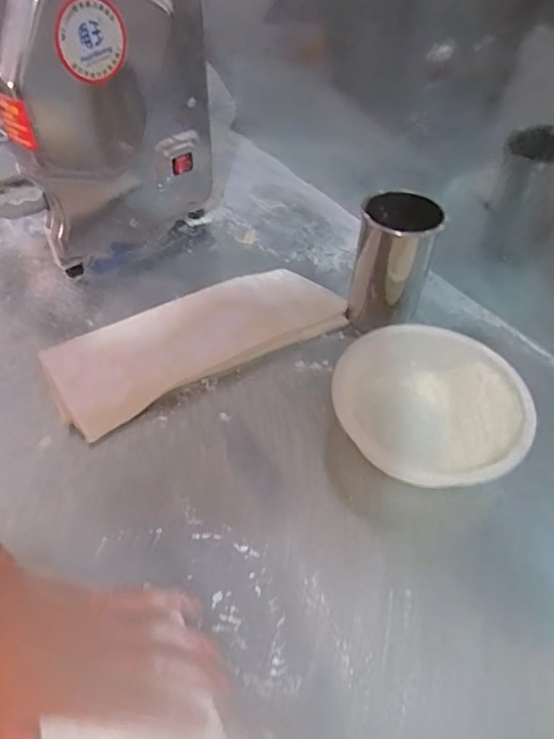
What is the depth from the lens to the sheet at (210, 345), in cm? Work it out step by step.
Edge pixels: (57, 407), (321, 286)
Actual span parallel to the image plane ≈ 35.1 cm
Apparent span = √((321 − 57)² + (407 − 286)²) = 290 px
Focal length ≈ 530 px
Distance from the camera = focal length × actual span / apparent span = 530 × 35.1 / 290 = 64.1 cm
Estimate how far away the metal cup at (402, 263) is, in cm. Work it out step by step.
Edge pixels: (397, 191), (375, 329)
Actual span parallel to the image plane ≈ 16.9 cm
Apparent span = √((397 − 375)² + (329 − 191)²) = 140 px
Distance from the camera = focal length × actual span / apparent span = 530 × 16.9 / 140 = 64.0 cm
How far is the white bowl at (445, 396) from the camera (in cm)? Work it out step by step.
Edge pixels: (333, 406), (535, 406)
Actual span parallel to the image plane ≈ 20.8 cm
Apparent span = 535 − 333 = 202 px
Distance from the camera = focal length × actual span / apparent span = 530 × 20.8 / 202 = 54.6 cm
